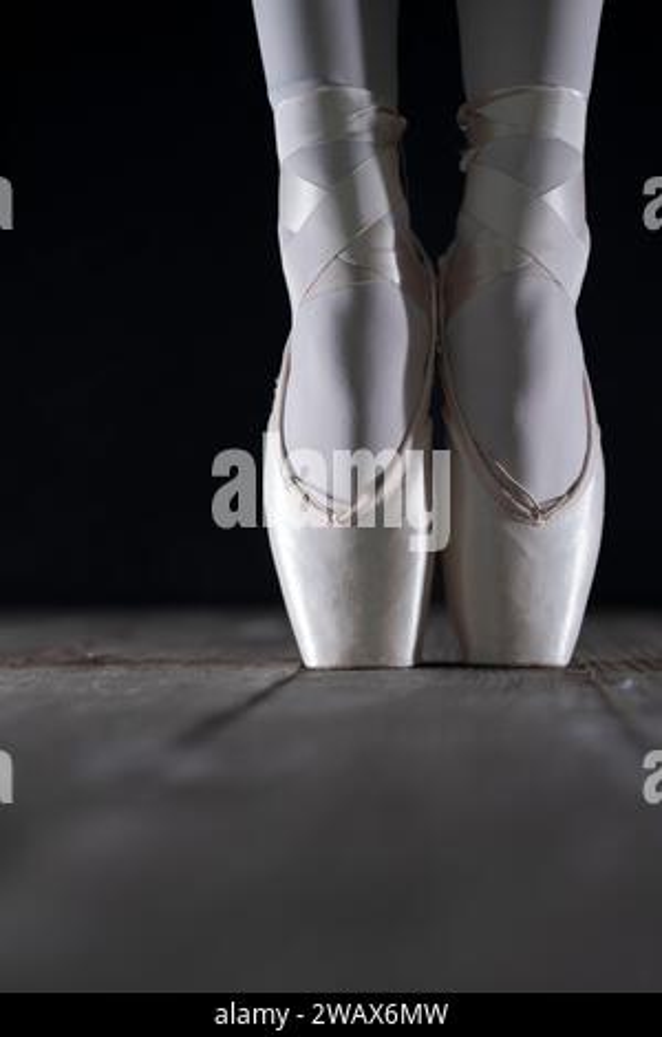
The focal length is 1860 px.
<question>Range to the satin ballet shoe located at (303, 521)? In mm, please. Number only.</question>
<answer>810</answer>
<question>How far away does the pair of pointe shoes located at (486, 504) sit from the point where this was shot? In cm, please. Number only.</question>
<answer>80.8</answer>
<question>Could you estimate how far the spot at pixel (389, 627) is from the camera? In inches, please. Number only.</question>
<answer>31.6</answer>
